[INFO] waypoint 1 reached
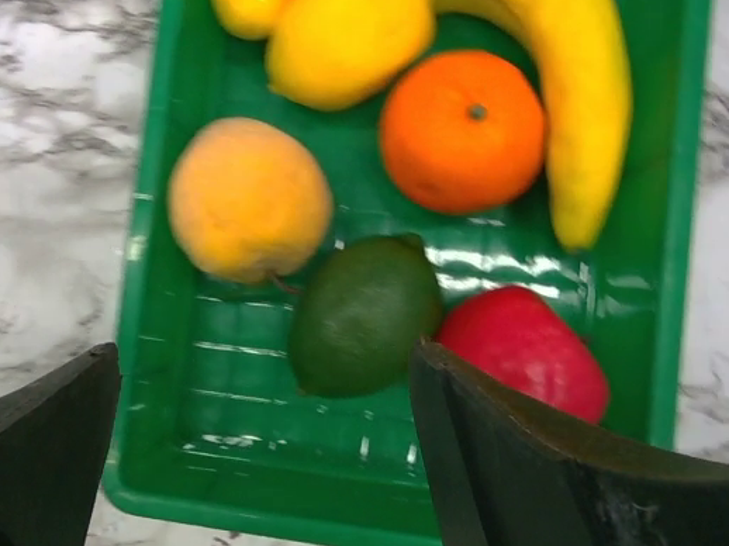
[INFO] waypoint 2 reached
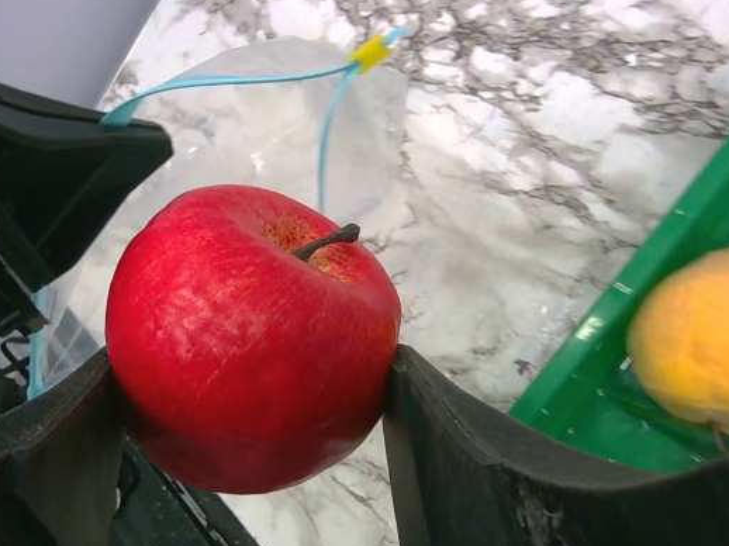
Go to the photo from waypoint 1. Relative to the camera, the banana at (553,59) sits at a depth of 9 inches.
